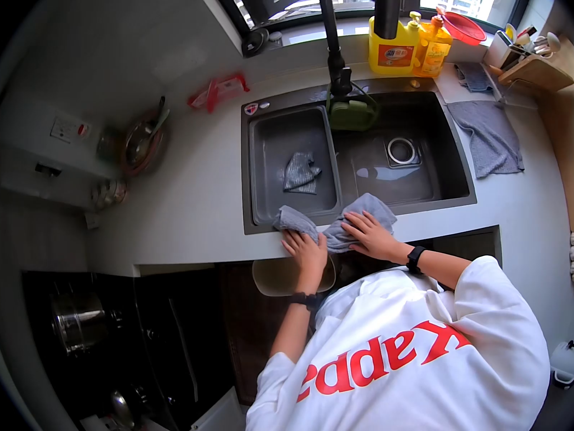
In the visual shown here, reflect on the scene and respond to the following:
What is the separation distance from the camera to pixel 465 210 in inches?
17.75

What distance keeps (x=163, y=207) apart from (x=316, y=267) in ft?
1.956

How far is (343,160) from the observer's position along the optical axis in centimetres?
73.5

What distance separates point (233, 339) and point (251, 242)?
1.098 m

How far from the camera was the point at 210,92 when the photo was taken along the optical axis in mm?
646

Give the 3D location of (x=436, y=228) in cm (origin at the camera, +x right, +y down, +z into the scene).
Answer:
(38.2, 3.3, 47.3)

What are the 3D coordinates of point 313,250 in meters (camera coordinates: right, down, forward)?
(0.061, 0.080, 0.504)

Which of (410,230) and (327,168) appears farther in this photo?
(327,168)

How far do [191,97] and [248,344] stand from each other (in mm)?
1501

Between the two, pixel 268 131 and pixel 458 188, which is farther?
pixel 268 131

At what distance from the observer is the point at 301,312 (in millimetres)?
420

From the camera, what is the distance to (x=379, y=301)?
0.302 metres

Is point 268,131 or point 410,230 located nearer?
point 410,230

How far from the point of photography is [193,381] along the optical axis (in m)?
0.800

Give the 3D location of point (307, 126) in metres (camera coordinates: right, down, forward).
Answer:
(0.067, -0.300, 0.702)

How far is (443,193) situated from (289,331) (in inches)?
24.23

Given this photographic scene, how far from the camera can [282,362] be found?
1.088 ft

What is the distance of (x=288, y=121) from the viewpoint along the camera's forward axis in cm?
71.5

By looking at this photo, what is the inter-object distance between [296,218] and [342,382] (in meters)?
0.399

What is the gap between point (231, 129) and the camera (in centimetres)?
67.7

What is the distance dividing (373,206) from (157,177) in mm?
762
